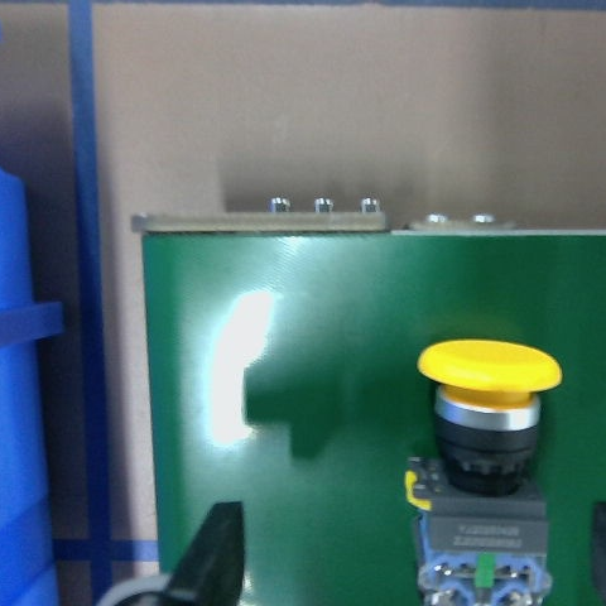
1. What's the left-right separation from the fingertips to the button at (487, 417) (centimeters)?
Right: 2.0 cm
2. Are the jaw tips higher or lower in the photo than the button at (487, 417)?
Lower
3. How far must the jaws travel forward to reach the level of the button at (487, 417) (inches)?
0.6 in
